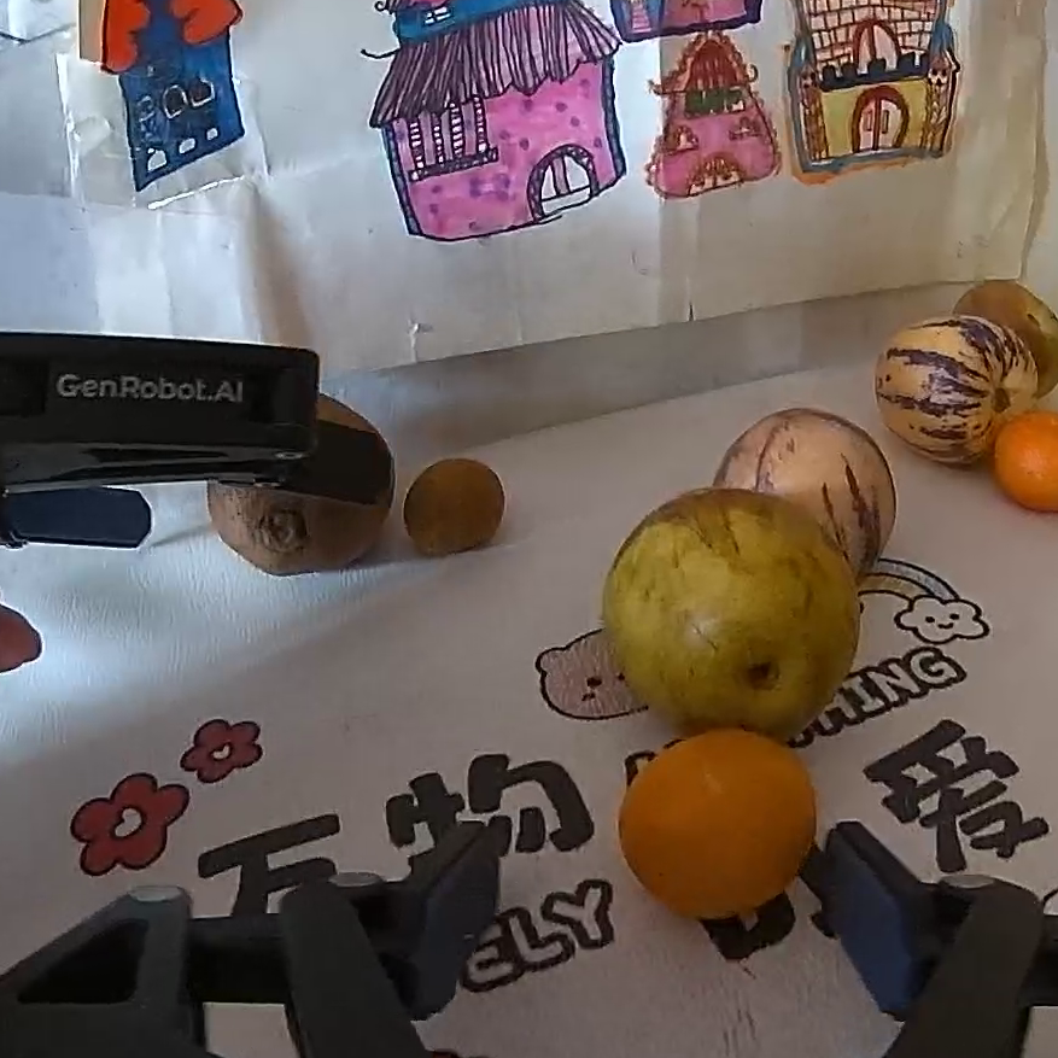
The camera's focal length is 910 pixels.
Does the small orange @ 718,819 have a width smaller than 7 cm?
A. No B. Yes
B
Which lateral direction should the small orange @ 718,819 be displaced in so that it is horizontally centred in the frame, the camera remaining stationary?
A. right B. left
B
